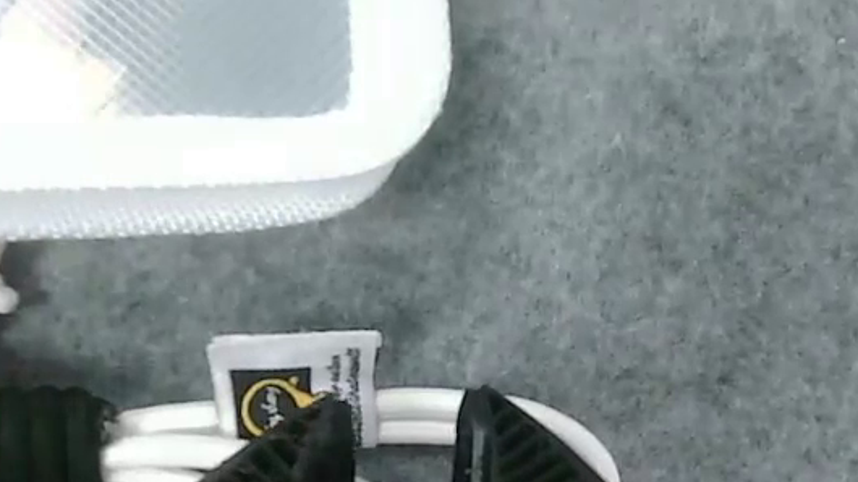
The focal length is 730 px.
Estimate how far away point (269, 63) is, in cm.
13.8
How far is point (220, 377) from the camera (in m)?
0.129
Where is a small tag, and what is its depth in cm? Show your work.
Location: (271, 377)
Opposite edges: (214, 381), (374, 388)
Size in the image = sqrt((374 - 214)^2 + (388 - 381)^2) = 160 px
Actual size ≈ 2.8 cm
Depth = focal length * actual size / size in the image = 730 * 2.8 / 160 = 12.8 cm
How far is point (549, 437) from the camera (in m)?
0.117
